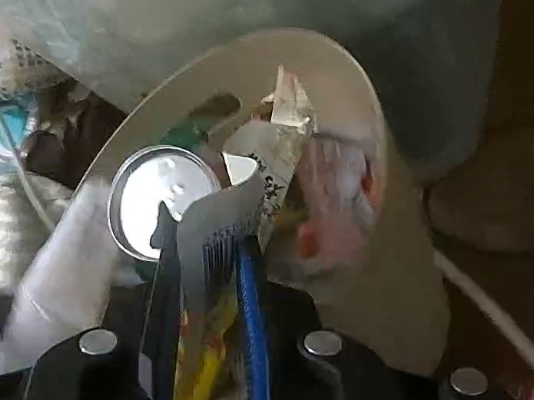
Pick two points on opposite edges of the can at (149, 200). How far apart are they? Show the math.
True size ~ 4.7 cm
Edges: (115, 240), (192, 152)
Size in pixels = sqrt((192 - 115)**2 + (240 - 152)**2) = 117 px
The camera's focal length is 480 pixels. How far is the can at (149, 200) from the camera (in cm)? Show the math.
Depth = focal length * true size / size in pixels = 480 * 4.7 / 117 = 19.3 cm
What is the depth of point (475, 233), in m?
0.308
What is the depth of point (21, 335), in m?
0.178
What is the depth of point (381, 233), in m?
0.147
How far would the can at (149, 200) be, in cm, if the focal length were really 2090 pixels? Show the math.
Depth = focal length * true size / size in pixels = 2090 * 4.7 / 117 = 84.0 cm
